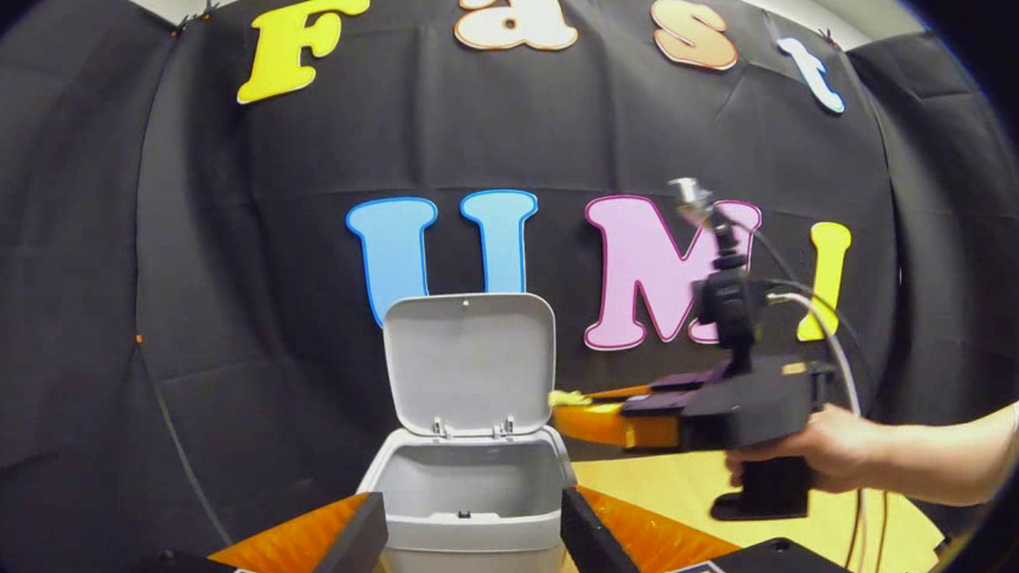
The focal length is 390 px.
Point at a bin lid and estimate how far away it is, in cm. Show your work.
Pixel: (466, 340)
Edge pixels: (387, 367), (554, 362)
Size in pixels = sqrt((554 - 387)**2 + (367 - 362)**2) = 167 px
True size ~ 20.1 cm
Distance from the camera = focal length * true size / size in pixels = 390 * 20.1 / 167 = 46.9 cm
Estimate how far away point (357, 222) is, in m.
0.67
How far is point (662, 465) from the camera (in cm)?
72.4
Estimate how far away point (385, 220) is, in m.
0.66
